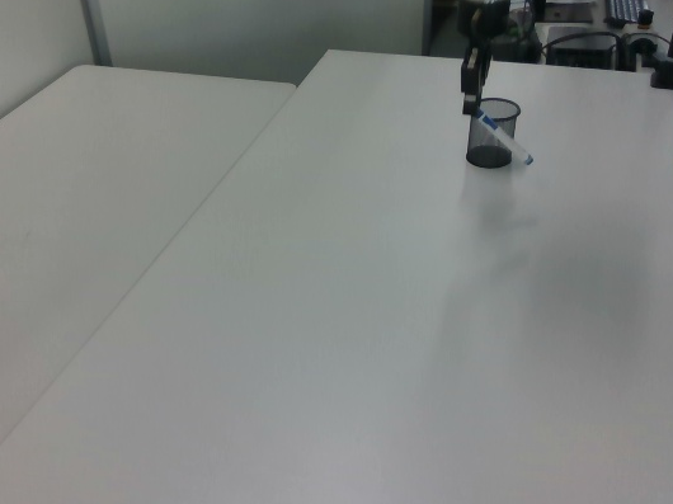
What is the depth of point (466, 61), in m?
1.174
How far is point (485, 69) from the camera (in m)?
1.169
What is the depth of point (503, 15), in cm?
112.0
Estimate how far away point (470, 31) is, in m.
1.132
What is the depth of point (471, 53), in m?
1.146
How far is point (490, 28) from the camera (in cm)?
112.3
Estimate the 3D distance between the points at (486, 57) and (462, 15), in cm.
7.4
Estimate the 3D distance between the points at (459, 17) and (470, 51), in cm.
5.3
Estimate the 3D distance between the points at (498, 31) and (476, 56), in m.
0.046
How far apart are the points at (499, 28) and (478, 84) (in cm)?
8.4
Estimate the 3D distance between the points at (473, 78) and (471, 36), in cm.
6.0
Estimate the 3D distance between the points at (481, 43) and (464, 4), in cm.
6.3
